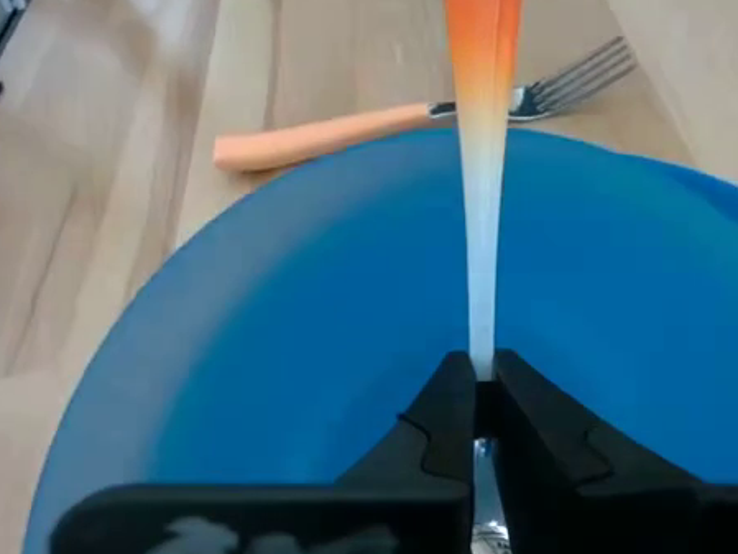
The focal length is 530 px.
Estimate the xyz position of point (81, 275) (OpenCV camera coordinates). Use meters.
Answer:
(-0.139, -0.001, 0.274)

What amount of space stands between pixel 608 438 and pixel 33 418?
245 mm

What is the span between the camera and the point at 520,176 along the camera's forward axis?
0.470 feet

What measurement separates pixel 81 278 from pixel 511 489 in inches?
10.00

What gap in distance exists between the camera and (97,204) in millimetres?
301

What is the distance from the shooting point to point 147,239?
0.275 metres

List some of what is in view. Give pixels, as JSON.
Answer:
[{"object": "orange handle", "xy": [482, 50]}]

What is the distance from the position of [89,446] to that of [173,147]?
0.209 meters

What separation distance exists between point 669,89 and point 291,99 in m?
0.194

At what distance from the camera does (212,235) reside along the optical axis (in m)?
0.166

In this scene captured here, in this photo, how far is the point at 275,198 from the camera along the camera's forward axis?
0.549ft

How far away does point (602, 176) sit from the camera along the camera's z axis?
131 millimetres

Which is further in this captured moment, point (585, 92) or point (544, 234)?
point (585, 92)

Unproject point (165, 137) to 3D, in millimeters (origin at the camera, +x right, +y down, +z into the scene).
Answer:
(-115, -80, 316)

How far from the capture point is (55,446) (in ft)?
0.455

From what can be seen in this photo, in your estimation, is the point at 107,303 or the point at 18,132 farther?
the point at 18,132

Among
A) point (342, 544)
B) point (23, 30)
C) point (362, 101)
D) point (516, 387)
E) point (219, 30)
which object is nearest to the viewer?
point (342, 544)

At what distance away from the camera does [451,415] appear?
2.90 inches
